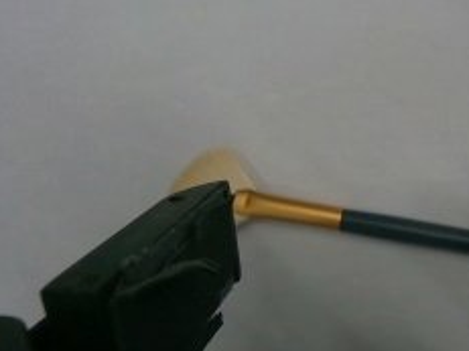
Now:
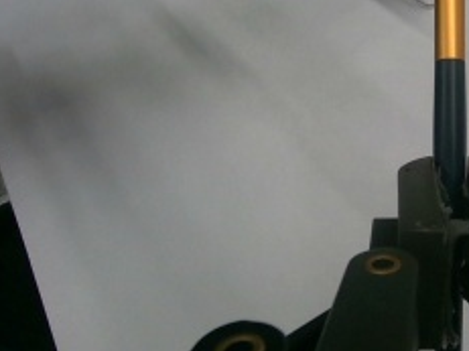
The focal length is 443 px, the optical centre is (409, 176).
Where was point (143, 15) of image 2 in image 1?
out of view
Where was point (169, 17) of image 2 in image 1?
out of view
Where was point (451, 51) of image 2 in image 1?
moved
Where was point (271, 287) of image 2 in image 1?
out of view
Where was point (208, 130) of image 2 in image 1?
out of view
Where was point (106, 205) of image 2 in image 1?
out of view
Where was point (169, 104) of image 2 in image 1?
out of view
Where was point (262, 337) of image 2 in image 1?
on the gripper
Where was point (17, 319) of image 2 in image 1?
out of view
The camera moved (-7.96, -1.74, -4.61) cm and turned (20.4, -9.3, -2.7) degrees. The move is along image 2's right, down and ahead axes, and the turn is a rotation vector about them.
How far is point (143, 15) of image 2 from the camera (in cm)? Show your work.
In image 1: out of view, so can't triangulate
Depth ≈ 35.0 cm
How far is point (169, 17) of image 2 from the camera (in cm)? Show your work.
In image 1: out of view, so can't triangulate
Depth ≈ 34.4 cm
